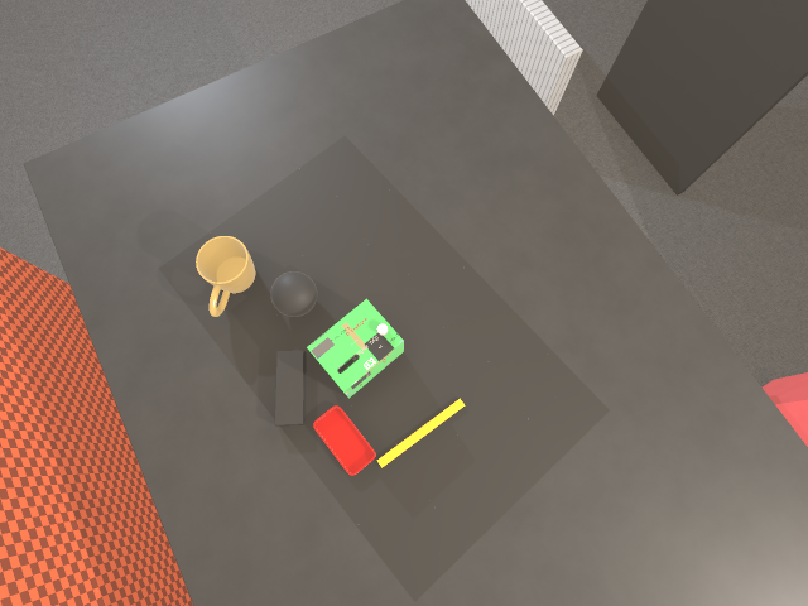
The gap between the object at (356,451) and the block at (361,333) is 1.7cm.
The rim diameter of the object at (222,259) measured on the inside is 6.9cm.
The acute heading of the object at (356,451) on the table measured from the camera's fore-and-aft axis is 41°.
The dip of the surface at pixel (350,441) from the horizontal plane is 0°.
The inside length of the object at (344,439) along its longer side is 8.8cm.
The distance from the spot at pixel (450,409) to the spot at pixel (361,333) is 16.9cm.
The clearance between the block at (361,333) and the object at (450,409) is 9.3cm.
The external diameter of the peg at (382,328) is 1.4cm.
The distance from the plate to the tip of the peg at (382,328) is 0.8cm.
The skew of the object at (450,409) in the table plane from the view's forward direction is 53°.
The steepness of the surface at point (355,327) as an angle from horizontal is 0°.
